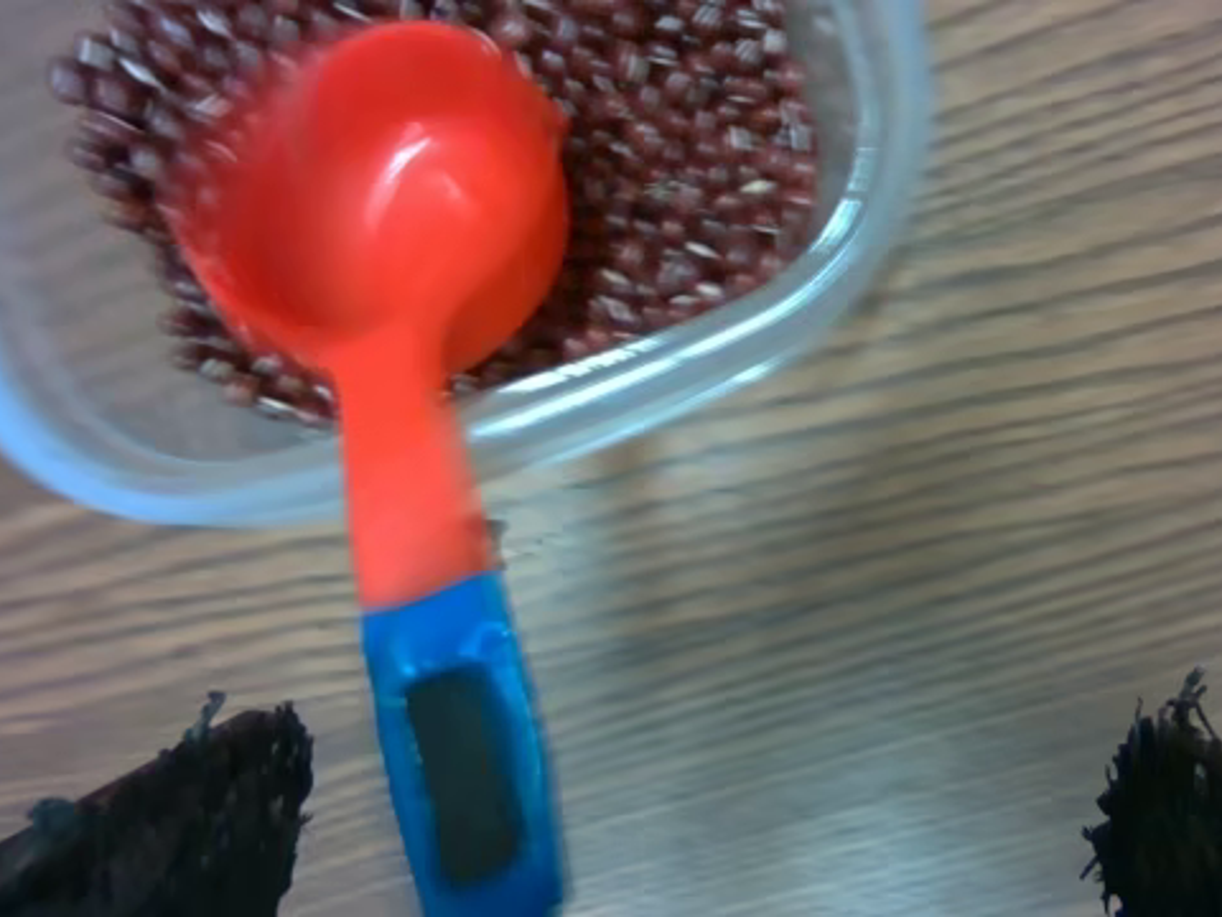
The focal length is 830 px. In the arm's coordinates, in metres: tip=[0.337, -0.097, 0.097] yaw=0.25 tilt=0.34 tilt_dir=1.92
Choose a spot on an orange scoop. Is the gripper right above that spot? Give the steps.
Orange scoop: pixel (365, 207)
Going straight down, the gripper lands at: (736, 557)
Offset right in the picture ≈ -0.067 m
Offset up in the picture ≈ 0.074 m
Picture right, in the arm's axes = (cos(yaw), sin(yaw)) = (cos(0.25), sin(0.25)) = (0.969, 0.247)
Picture up, in the arm's axes = (-sin(yaw), cos(yaw)) = (-0.247, 0.969)
Move = offset right × picture right + offset up × picture up = -0.067 × (0.969, 0.247) + 0.074 × (-0.247, 0.969) = (-0.083, 0.055) m
Target = tip + move = (0.337, -0.097) + (-0.083, 0.055) = (0.254, -0.042) m
Length of the move = √((-0.083)² + 0.055²) = 0.100 m
Lined up (within 0.02 m)? 0.100 ≥ 0.02, so no
